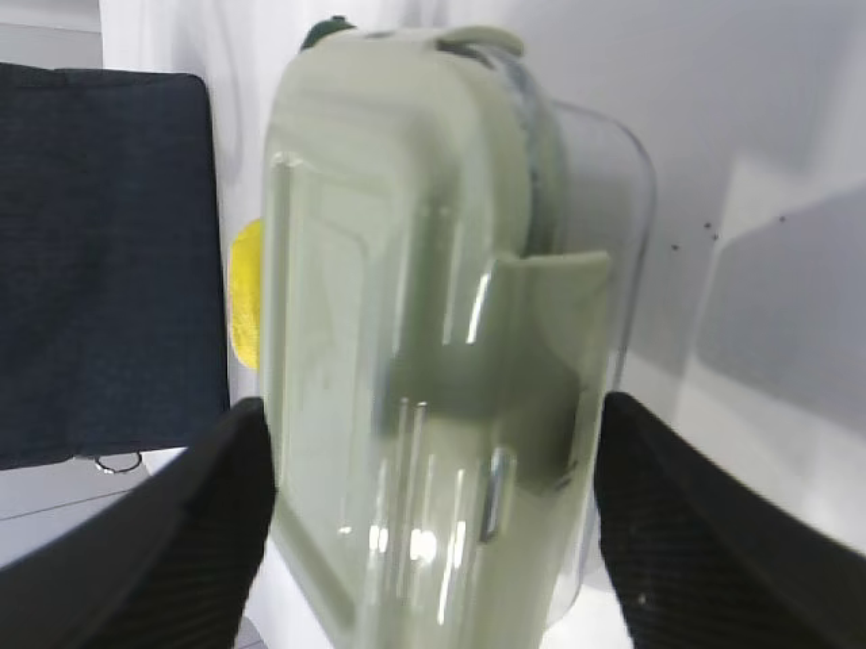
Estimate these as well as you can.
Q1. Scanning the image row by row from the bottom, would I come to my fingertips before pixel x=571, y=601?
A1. no

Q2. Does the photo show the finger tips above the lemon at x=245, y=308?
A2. no

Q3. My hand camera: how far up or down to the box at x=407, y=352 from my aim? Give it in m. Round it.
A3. up: 0.03 m

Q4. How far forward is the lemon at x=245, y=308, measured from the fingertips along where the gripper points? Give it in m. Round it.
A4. 0.13 m

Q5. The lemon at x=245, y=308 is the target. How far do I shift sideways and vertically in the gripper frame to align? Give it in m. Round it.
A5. left: 0.07 m / down: 0.03 m

